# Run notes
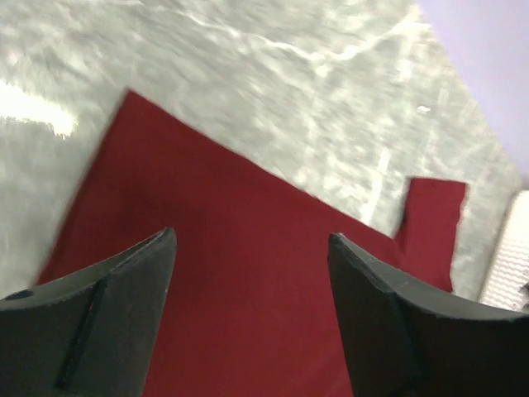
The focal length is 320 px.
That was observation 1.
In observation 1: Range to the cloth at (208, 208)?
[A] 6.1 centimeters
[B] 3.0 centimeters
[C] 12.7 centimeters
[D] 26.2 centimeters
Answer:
D
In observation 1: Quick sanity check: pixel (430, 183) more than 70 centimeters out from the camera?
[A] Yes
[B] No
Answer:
B
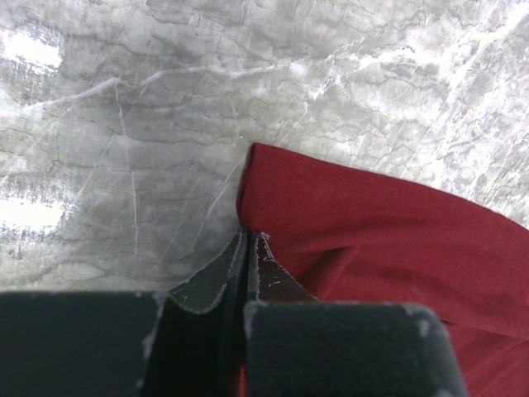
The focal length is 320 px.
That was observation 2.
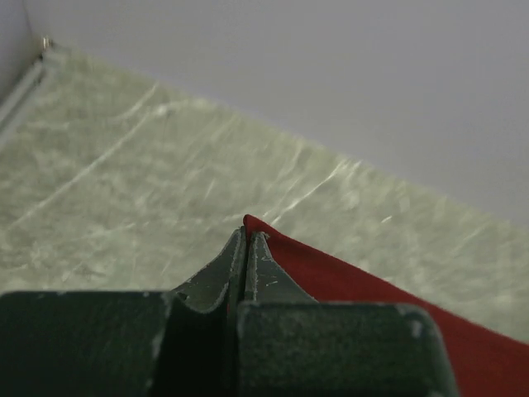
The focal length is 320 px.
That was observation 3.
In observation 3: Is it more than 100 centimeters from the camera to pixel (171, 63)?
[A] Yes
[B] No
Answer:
B
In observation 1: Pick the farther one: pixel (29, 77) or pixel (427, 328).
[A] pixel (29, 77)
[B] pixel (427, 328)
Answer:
A
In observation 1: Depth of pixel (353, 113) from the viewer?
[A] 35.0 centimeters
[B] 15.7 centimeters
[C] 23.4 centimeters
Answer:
A
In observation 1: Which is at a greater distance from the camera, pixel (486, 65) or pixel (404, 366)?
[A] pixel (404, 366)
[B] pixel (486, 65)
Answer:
B
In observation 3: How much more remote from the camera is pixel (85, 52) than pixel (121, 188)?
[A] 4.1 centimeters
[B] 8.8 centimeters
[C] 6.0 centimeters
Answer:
C
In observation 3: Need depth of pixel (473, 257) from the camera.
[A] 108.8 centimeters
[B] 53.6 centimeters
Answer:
B
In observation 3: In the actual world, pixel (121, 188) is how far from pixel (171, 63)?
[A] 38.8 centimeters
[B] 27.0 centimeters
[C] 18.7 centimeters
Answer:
C
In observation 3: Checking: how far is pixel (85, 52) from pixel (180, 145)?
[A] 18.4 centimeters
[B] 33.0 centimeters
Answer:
A
